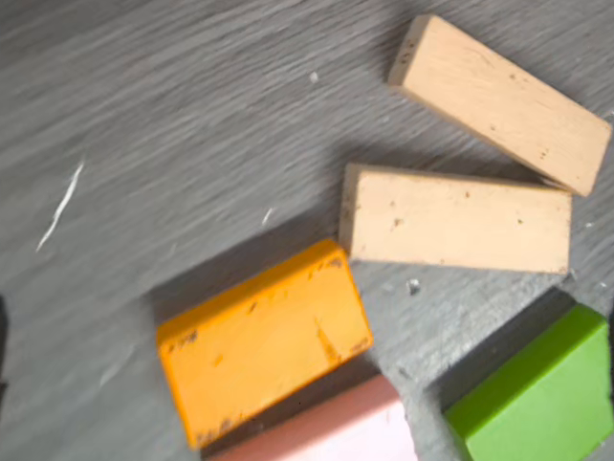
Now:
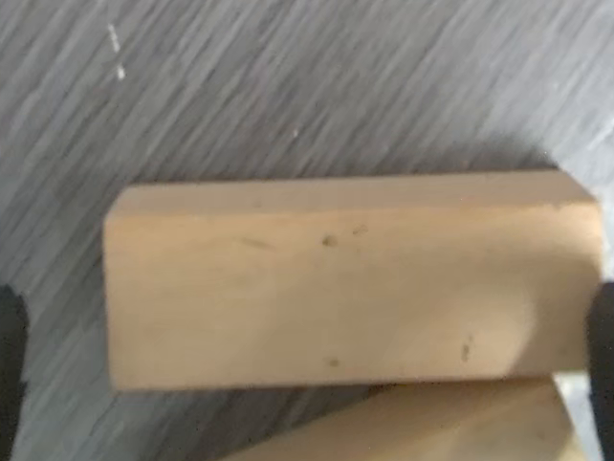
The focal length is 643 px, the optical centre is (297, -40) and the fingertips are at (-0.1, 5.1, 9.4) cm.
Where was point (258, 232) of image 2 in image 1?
[487, 56]
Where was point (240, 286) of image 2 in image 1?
[472, 74]
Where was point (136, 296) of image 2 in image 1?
[430, 52]
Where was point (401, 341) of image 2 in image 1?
[520, 135]
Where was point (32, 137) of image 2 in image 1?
out of view
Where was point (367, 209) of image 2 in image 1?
[533, 72]
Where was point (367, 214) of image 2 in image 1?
[527, 76]
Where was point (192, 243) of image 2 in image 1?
[462, 44]
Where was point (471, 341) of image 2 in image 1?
[546, 152]
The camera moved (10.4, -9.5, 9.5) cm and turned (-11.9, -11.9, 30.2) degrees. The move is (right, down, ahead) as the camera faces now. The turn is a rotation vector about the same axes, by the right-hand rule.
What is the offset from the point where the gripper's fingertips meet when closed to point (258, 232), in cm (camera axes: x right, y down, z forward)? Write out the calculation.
Same point in image 1: (487, 56)
Lens distortion: small
Corrected for the turn = (487, 56) rotated by (11.9, 11.9, -30.2) degrees = (630, -226)
Shift in y = -226 - 232 = -458 px
Pixels from centre = -226 - (-40) = -186 px
Depth = (focal length * move down - pixels from centre * move ahead) / shift = (643 * (-9.5) - (-186) * 9.5) / (-458) = (-6108.5 - (-1767)) / (-458) = -4341.5 / (-458) = 9.5 cm
Right of the camera: about -0.6 cm
Down from the camera: about 3.8 cm
Offset = (right, down, depth) - fingertips = (-0.6, 3.8, 9.5) - (-0.1, 5.1, 9.4) = (-0.5, -1.3, 0.1) cm
Between the fingers? maybe
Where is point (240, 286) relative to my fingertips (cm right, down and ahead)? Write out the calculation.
Same point in image 1: (472, 74)
Lens distortion: small
Corrected for the turn = (472, 74) rotated by (11.9, 11.9, -30.2) degrees = (623, -200)
Shift in y = -200 - 286 = -486 px
Pixels from centre = -200 - (-40) = -160 px
Depth = (focal length * move down - pixels from centre * move ahead) / shift = (643 * (-9.5) - (-160) * 9.5) / (-486) = (-6108.5 - (-1520)) / (-486) = -4588.5 / (-486) = 9.4 cm
Right of the camera: about -0.8 cm
Down from the camera: about 4.5 cm
Offset = (right, down, depth) - fingertips = (-0.8, 4.5, 9.4) - (-0.1, 5.1, 9.4) = (-0.7, -0.6, 0.0) cm
Between the fingers? yes
